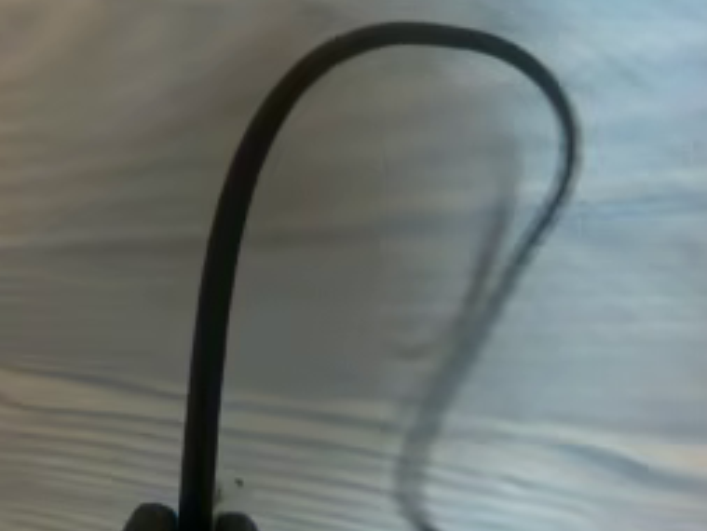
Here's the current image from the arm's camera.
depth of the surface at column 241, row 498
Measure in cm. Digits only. 30.1
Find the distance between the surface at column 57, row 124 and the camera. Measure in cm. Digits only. 27.7
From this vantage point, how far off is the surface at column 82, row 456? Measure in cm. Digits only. 30.0
